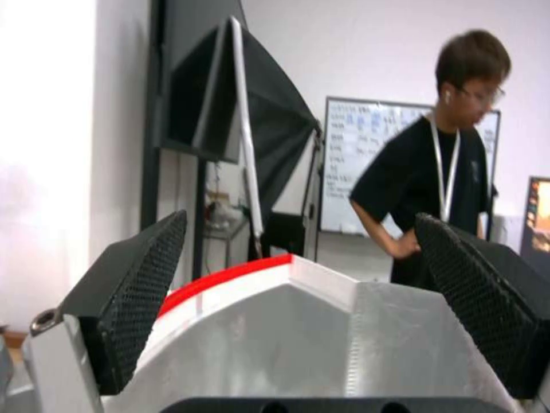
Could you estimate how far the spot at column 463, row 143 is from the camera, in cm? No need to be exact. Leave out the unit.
106
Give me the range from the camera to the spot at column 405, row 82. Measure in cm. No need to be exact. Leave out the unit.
240
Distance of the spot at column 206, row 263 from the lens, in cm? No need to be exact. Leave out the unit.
172
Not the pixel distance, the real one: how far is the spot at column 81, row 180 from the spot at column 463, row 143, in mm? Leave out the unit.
1255
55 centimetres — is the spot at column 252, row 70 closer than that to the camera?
No.
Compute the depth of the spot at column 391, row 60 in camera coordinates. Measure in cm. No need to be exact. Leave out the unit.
240
